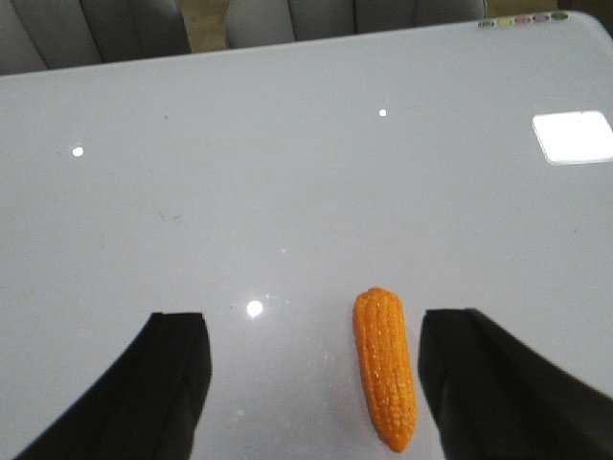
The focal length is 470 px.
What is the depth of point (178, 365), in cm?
9.4
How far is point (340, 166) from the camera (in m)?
0.604
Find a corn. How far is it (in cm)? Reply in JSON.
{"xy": [385, 366], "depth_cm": 38.4}
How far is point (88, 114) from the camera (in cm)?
76.4
